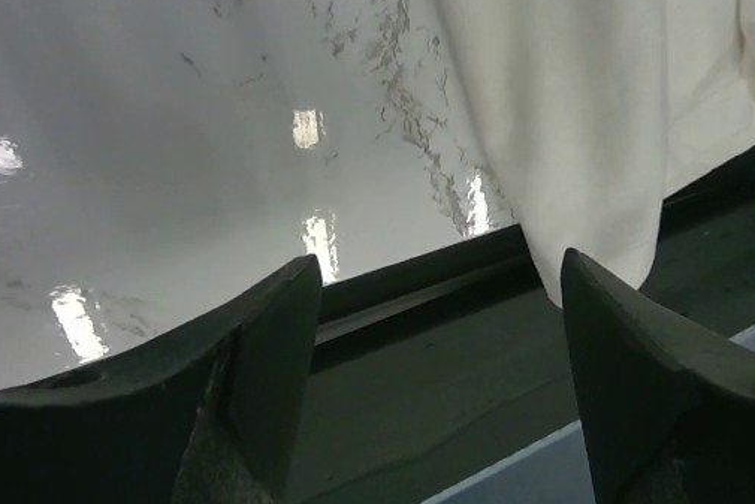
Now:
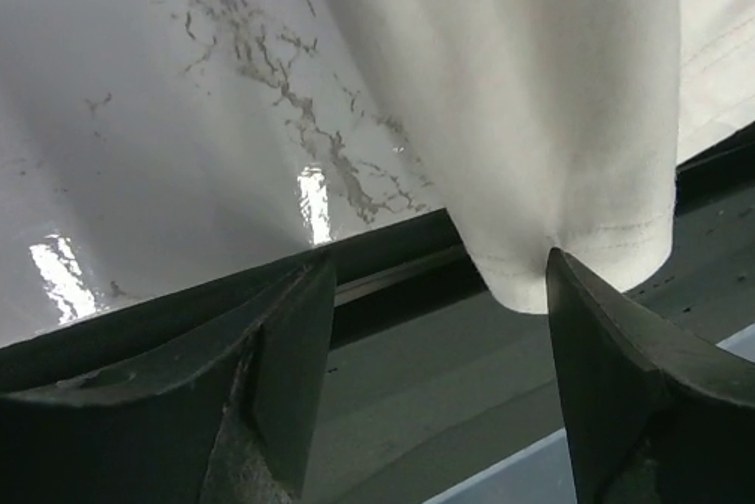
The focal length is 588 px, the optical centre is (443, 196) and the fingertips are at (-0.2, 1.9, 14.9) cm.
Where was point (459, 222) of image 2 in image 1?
[527, 234]
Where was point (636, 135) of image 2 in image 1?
[641, 174]
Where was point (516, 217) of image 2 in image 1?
[564, 230]
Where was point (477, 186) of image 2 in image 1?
[538, 209]
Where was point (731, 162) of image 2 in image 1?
[714, 194]
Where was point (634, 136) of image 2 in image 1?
[640, 175]
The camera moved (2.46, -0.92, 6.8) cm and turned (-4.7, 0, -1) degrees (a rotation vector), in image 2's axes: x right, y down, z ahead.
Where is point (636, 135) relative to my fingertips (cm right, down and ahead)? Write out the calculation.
Match in image 1: (641, 174)
Lens distortion: small
With the camera's turn undone = (641, 174) rotated by (4.7, 0, 1) degrees = (643, 129)
Shift in x = 643 - 636 = 7 px, too small to triangulate
Depth by eye ≈ 13.1 cm
Right of the camera = (x - centre x) · depth / focal length = (636 - 443) · 13.1 / 588 = 4.3 cm
Down from the camera = (y - centre y) · depth / focal length = (135 - 196) · 13.1 / 588 = -1.4 cm
From the fingertips = (right, down, depth) - fingertips = (4.3, -1.4, 13.1) - (-0.2, 1.9, 14.9) = (4.5, -3.3, -1.8) cm
Is that point where the fingertips would close? no
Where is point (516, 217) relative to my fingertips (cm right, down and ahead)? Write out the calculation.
Match in image 1: (564, 230)
Lens distortion: small
With the camera's turn undone = (564, 230) rotated by (4.7, 0, 1) degrees = (564, 184)
Shift in x = 564 - 516 = 48 px
Pixels from centre = 564 - 443 = 121 px
Depth = (focal length · move right - pixels from centre · move ahead) / shift = (588 · 2.46 - 121 · 6.8) / 48 = (1446.48 - 822.8) / 48 = 623.68 / 48 = 13.0 cm
Right of the camera = (x - centre x) · depth / focal length = (516 - 443) · 13.0 / 588 = 1.6 cm
Down from the camera = (y - centre y) · depth / focal length = (217 - 196) · 13.0 / 588 = 0.5 cm
From the fingertips = (right, down, depth) - fingertips = (1.6, 0.5, 13.0) - (-0.2, 1.9, 14.9) = (1.8, -1.4, -1.9) cm
Is that point where the fingertips would close? no
